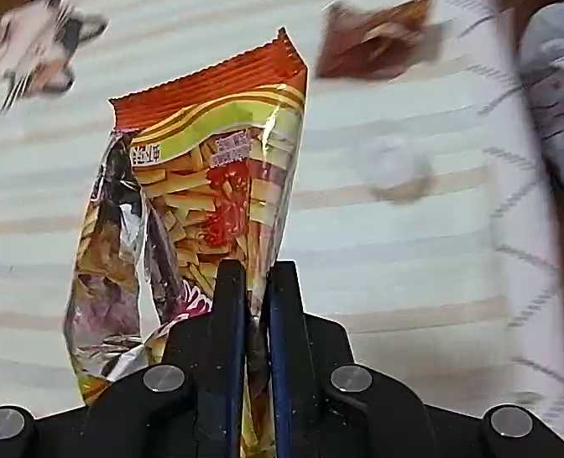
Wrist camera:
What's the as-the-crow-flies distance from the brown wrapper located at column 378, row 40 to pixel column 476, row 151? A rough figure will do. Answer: ~4 inches
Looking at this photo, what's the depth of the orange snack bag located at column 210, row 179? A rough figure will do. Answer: ~5 inches
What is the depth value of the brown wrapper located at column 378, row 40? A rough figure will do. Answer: ~13 inches
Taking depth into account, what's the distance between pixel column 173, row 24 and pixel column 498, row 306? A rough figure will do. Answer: ~14 inches
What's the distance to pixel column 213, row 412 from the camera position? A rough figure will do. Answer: ~3 inches
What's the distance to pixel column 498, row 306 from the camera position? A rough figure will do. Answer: ~11 inches
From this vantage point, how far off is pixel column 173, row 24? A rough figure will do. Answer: ~17 inches
